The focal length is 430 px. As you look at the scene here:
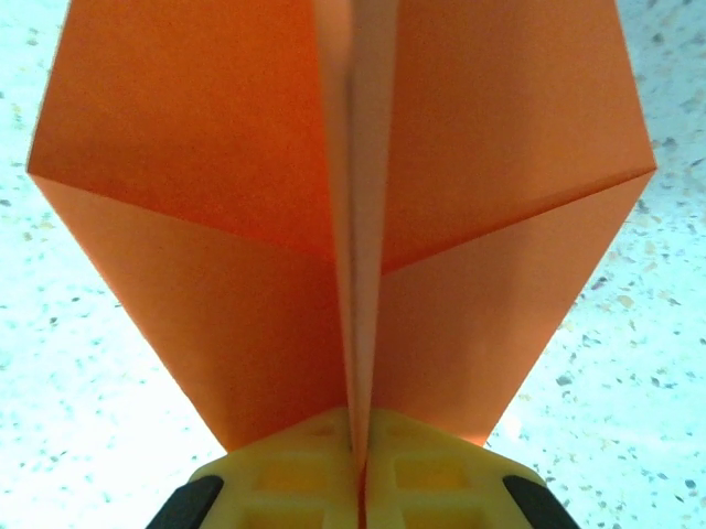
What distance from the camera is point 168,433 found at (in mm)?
131

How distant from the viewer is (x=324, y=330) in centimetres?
8.1

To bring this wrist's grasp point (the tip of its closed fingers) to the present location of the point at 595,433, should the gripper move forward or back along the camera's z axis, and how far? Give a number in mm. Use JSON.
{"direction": "forward", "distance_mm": 27}

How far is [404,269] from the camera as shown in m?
0.08

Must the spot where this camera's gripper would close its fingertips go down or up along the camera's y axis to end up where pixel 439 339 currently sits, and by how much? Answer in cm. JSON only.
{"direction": "up", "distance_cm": 2.1}

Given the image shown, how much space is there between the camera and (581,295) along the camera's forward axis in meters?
0.11

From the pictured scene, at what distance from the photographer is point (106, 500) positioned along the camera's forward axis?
14.2cm

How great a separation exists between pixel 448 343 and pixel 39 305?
114 millimetres

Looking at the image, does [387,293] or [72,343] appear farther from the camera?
[72,343]

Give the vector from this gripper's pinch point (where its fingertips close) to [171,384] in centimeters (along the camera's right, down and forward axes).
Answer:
(-5.5, -0.1, 3.2)

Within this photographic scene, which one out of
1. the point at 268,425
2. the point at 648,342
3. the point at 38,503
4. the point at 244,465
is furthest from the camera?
the point at 38,503

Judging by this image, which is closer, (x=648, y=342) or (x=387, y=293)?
(x=387, y=293)

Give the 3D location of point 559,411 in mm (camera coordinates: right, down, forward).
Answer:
(57, 39, 118)

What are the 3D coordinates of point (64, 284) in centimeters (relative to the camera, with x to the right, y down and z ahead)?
(-8.0, 0.4, 11.8)

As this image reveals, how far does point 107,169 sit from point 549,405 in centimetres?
11.9

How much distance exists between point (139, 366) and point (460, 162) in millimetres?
106

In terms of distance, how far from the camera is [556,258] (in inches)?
3.34

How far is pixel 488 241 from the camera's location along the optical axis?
0.08 meters

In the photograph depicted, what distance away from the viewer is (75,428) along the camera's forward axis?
5.25 inches

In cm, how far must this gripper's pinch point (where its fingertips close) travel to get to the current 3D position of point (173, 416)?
6.7

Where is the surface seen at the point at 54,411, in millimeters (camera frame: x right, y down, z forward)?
(-93, 44, 132)

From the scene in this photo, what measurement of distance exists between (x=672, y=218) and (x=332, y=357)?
8.6 cm

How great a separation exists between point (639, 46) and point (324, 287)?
0.273 feet

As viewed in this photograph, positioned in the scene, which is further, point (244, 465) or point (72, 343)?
point (72, 343)

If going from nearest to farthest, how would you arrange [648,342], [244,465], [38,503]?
1. [244,465]
2. [648,342]
3. [38,503]

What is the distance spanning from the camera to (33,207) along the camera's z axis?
11.2cm

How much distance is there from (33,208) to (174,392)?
0.205 ft
